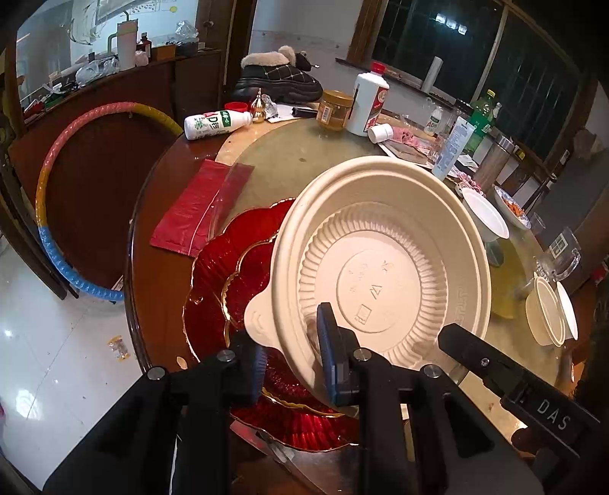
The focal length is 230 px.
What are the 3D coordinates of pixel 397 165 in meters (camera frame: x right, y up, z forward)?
(0.060, 0.049, 0.121)

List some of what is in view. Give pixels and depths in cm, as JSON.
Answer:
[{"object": "red plates", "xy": [232, 282], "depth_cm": 17.0}]

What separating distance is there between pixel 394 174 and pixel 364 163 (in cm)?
2.4

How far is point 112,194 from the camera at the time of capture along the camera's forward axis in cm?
80.3

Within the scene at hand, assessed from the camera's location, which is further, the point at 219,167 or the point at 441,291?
the point at 219,167

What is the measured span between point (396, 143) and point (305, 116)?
24.4 cm

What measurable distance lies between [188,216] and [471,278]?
0.29m

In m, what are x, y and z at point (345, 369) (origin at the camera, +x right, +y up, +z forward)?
(0.018, -0.041, 0.072)

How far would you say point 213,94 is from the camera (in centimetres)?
119.2

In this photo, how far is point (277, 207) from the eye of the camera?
8.06 inches

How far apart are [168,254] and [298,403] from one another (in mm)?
211

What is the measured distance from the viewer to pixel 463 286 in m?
0.13

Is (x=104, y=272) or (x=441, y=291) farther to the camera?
(x=104, y=272)

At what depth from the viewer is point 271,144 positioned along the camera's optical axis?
1.357 ft

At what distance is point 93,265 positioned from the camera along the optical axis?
2.602 ft

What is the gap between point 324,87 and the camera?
4.607ft

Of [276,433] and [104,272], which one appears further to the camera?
[104,272]

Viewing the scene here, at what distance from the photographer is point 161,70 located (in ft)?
2.47
